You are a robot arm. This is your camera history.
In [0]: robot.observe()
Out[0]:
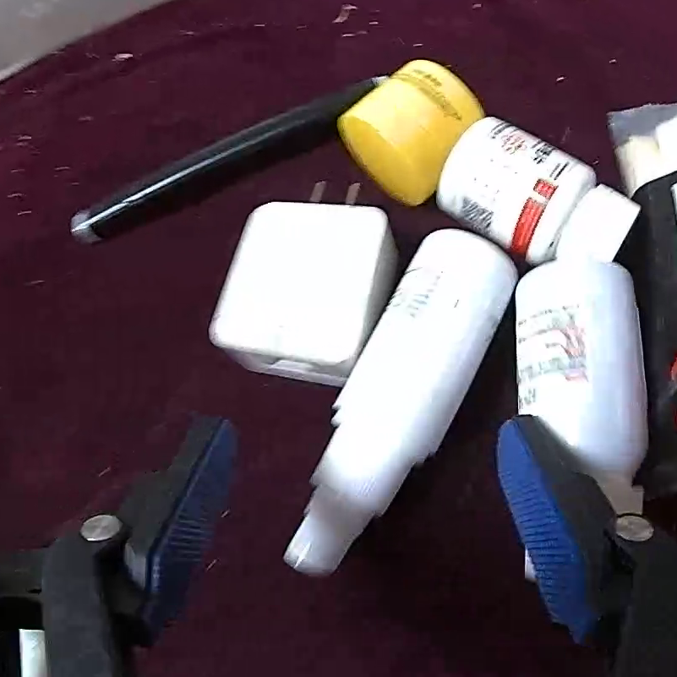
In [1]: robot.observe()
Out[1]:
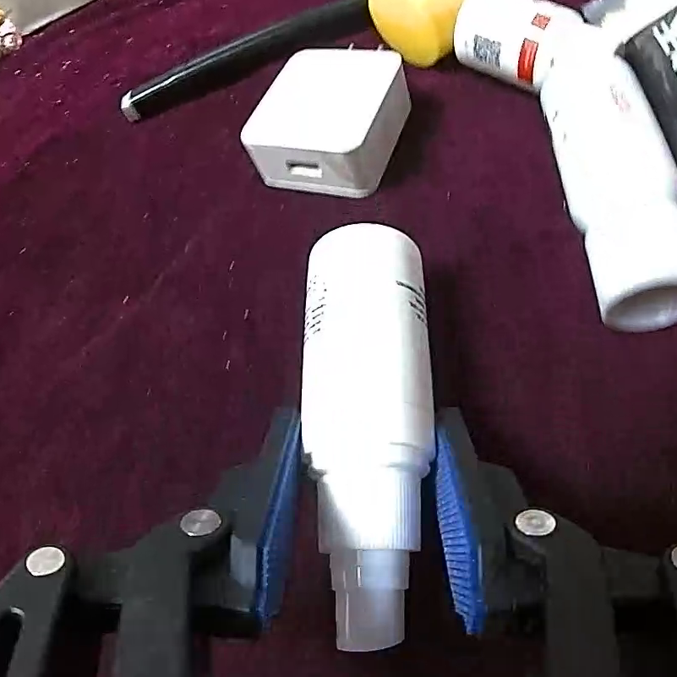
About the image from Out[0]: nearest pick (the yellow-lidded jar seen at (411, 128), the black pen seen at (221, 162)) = yellow-lidded jar
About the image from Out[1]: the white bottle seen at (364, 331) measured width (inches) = 1.1
